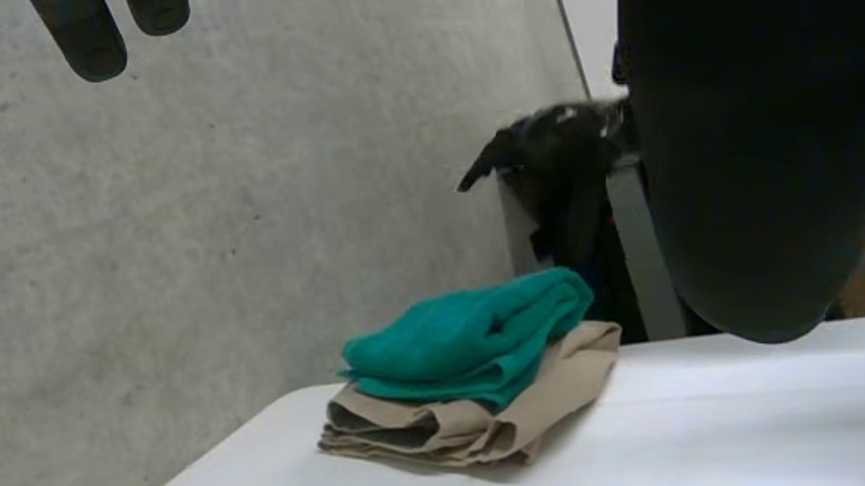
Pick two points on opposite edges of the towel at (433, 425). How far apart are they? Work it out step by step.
True size ≈ 26.6 cm
Edge pixels: (332, 453), (604, 380)
Size in pixels = √((604 − 332)² + (453 − 380)²) = 282 px
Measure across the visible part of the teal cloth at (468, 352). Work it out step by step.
True size ≈ 21.7 cm
Edge pixels: (354, 381), (574, 327)
Size in pixels = √((574 − 354)² + (381 − 327)²) = 227 px
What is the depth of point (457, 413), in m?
0.546
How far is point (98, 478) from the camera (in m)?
0.697
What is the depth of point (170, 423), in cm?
78.4
